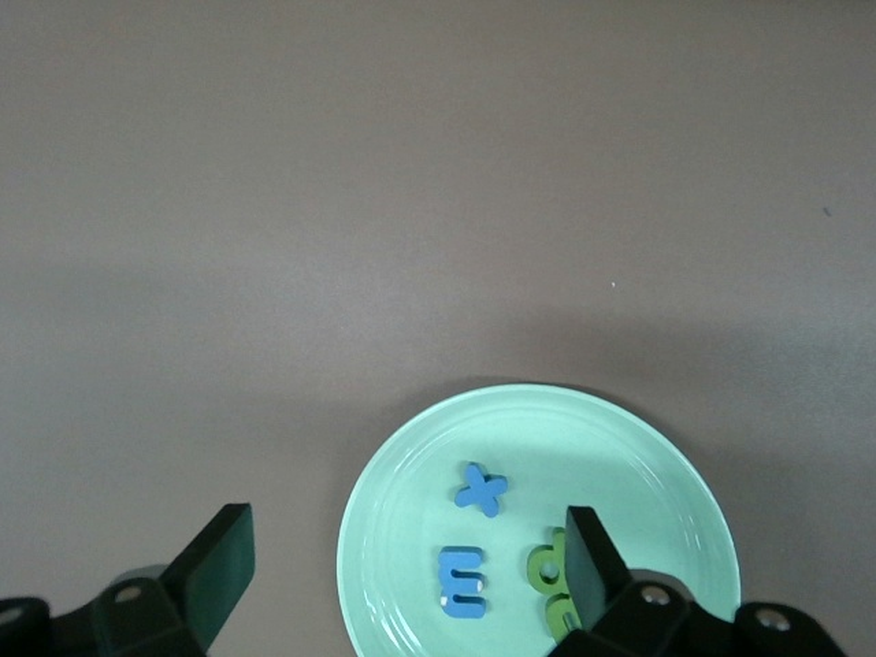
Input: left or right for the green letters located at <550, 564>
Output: right
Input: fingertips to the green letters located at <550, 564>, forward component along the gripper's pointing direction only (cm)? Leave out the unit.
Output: 11.6
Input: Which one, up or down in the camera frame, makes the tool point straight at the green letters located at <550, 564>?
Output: down
